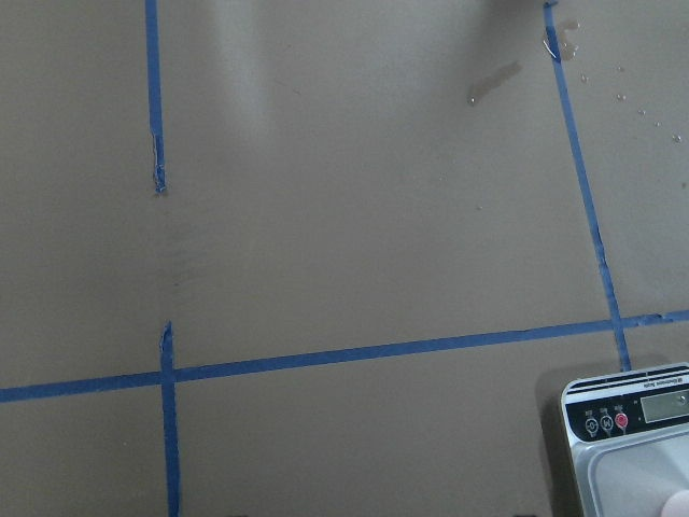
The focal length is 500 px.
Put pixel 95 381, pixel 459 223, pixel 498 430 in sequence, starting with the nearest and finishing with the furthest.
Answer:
pixel 95 381 < pixel 498 430 < pixel 459 223

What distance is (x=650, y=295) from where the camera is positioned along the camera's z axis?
0.483m

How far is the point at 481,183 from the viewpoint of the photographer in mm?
472

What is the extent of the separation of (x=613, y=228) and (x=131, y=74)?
46.7cm

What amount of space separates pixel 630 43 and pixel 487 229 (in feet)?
0.946

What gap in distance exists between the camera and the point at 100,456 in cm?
36.3

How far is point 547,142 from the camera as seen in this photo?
0.496 metres

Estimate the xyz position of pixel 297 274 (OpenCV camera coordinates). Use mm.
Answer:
(-40, 11, 420)

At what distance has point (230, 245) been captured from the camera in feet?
1.359

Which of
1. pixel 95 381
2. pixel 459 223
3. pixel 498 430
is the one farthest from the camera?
pixel 459 223

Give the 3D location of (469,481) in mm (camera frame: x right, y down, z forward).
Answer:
(103, 181, 411)

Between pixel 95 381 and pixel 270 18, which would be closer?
pixel 95 381

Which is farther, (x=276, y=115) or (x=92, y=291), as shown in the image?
(x=276, y=115)

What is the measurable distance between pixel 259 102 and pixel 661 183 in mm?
411

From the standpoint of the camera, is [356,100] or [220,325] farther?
[356,100]

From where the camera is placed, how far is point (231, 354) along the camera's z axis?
396 mm

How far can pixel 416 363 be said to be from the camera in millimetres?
423

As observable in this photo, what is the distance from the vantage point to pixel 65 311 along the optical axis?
1.245 ft

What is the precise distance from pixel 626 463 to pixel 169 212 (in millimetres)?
424

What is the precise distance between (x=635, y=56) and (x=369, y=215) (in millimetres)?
360

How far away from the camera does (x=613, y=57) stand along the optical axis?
536 millimetres

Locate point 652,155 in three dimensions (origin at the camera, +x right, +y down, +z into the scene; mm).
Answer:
(320, -110, 519)

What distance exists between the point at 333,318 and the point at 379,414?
0.086 m
